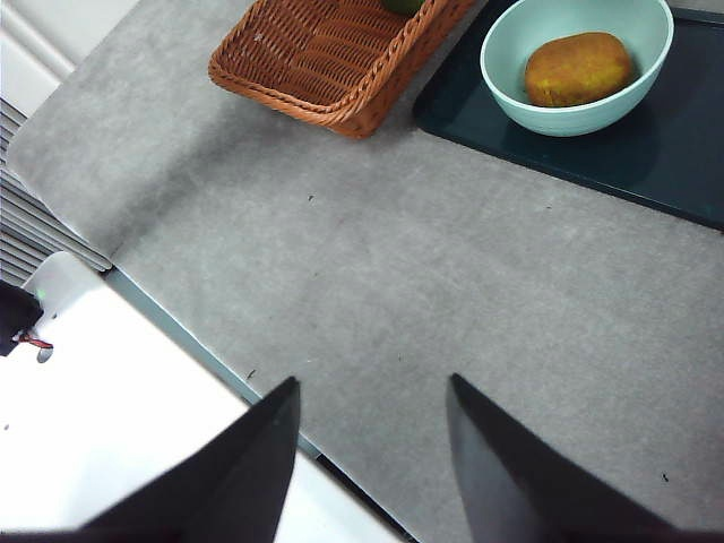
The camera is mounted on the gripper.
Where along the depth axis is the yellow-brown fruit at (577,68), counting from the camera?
~13 inches

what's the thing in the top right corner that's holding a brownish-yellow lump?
it's a pale bluish-green bowl.

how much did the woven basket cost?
i can't tell what the basket cost from a photo.

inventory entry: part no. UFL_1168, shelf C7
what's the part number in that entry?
UFL_1168

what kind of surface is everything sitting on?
a flat, mottled grey surface

